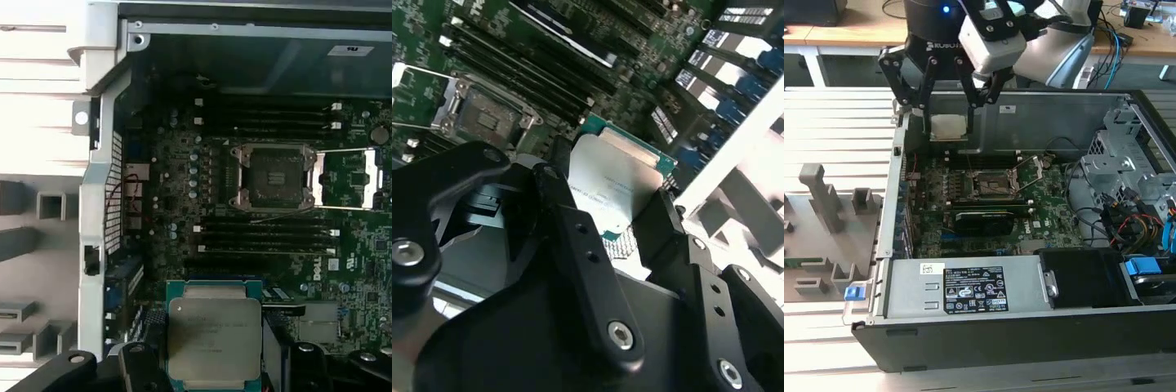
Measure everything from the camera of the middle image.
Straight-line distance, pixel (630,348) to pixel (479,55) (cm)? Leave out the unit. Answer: 32.2
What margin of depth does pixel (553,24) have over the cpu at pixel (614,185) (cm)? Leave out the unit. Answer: 9.7
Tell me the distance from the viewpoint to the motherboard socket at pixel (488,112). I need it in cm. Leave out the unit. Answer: 34.1
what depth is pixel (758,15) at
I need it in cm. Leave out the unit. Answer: 22.6
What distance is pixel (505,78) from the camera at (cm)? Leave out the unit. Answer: 32.3
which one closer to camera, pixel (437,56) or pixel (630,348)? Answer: pixel (630,348)
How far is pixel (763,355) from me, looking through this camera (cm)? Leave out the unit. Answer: 9.3
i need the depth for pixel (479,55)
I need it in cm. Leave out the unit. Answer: 31.2
